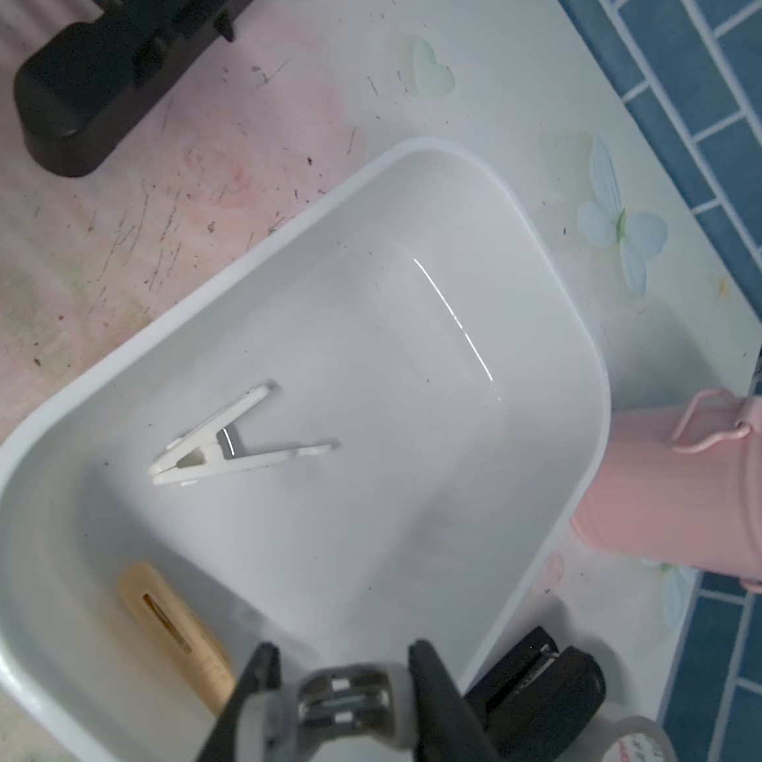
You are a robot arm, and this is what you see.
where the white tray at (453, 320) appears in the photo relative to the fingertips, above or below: above
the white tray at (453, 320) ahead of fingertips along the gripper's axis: 0.18 metres
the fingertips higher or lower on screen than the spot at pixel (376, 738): higher
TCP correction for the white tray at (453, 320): 0.07 metres to the right / 0.02 metres up
